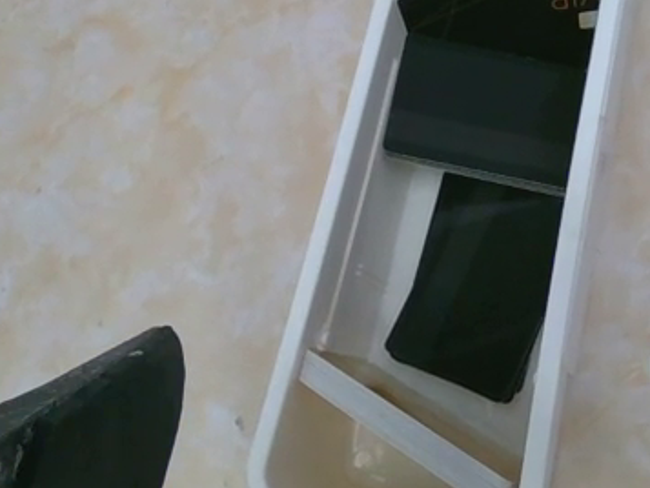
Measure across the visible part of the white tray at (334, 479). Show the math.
Actual size ≈ 9.8 cm
Edge pixels: (335, 148), (593, 214)
Size in pixels = sqrt((593 - 335)^2 + (214 - 148)^2) = 266 px
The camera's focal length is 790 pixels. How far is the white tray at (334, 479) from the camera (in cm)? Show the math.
Depth = focal length * actual size / size in pixels = 790 * 9.8 / 266 = 29.1 cm
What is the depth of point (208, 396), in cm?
34.7
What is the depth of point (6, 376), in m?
0.383
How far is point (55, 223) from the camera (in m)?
0.405
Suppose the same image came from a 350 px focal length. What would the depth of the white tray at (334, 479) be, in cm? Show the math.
Depth = focal length * actual size / size in pixels = 350 * 9.8 / 266 = 12.9 cm
